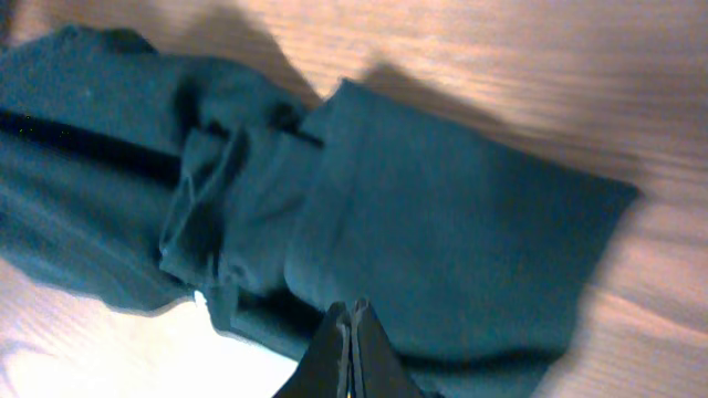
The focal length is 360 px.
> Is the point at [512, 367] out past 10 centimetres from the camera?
Yes
